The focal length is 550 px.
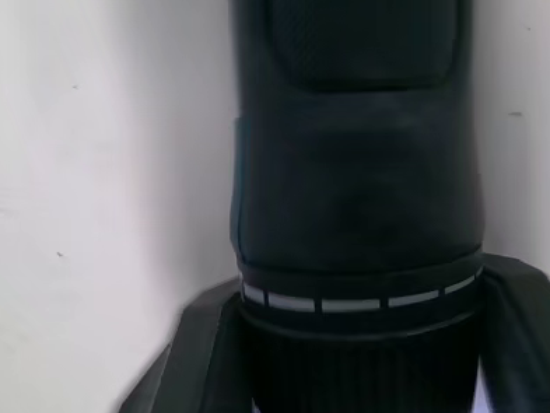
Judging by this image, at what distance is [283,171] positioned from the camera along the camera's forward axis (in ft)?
0.234

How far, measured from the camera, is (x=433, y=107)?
0.226ft

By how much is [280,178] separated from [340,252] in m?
0.012

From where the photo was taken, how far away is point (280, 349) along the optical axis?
0.247ft

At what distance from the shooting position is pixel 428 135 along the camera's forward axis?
69 millimetres

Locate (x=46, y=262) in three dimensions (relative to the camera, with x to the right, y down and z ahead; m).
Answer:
(-0.054, 0.014, 0.134)

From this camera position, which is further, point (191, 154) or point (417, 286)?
point (191, 154)

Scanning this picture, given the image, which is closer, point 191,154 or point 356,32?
point 356,32

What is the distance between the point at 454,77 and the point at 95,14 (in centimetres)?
8.2

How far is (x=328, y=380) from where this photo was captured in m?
0.073

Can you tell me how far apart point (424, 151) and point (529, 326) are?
0.084 ft

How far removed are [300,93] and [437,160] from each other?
20 mm

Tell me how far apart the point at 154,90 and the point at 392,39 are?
2.56 inches

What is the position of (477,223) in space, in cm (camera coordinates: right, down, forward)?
(2.9, 0.2, 7.5)

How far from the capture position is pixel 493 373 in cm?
7.7

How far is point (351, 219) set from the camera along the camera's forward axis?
69mm

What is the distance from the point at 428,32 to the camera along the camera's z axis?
6.8 centimetres

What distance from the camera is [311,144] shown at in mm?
69

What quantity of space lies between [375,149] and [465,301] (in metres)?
0.025

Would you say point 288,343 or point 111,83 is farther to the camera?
point 111,83

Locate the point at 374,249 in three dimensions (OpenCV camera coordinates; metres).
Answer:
(0.013, 0.006, 0.069)
